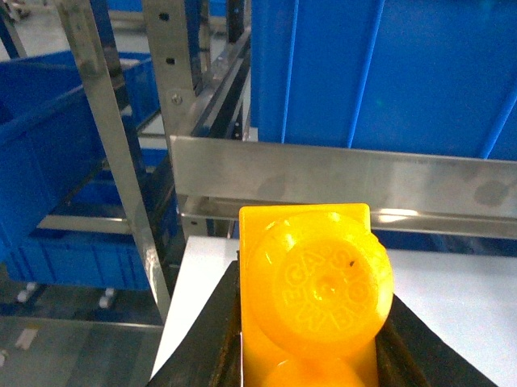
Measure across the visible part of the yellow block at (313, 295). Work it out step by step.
Actual size: about 3.2 cm
Endpoints: (241, 295), (392, 295)
Size in the image = 392 - 241 = 151 px
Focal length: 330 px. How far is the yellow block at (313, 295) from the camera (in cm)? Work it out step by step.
Distance = focal length * actual size / size in the image = 330 * 3.2 / 151 = 7.0 cm
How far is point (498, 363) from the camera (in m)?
0.355
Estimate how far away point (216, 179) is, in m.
0.348
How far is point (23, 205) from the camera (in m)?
0.492
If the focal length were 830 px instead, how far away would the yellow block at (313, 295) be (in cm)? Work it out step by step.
Distance = focal length * actual size / size in the image = 830 * 3.2 / 151 = 17.6 cm
